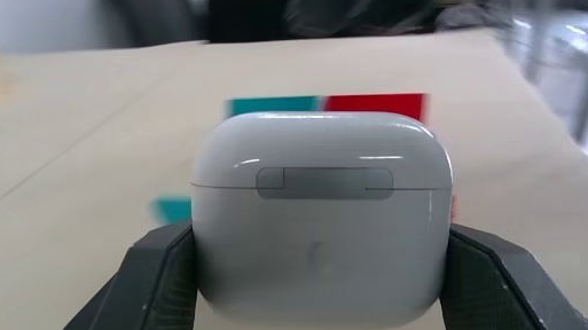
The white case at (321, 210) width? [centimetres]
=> roughly 5.1 cm
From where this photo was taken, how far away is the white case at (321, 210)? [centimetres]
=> roughly 8.6 cm
